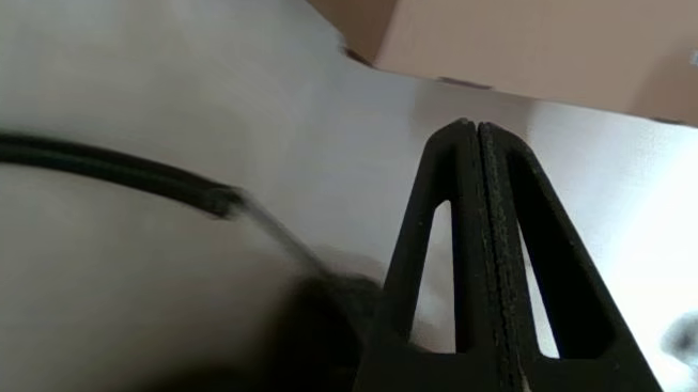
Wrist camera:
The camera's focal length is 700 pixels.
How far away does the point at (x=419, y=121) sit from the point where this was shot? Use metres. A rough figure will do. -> 0.56
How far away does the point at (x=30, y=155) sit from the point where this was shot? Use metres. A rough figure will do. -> 0.43
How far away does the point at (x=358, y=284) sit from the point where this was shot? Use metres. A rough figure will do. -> 0.62
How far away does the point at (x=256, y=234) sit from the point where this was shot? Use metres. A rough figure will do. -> 0.55
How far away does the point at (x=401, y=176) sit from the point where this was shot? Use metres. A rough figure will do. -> 0.59
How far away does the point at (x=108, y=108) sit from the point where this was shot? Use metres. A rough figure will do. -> 0.44
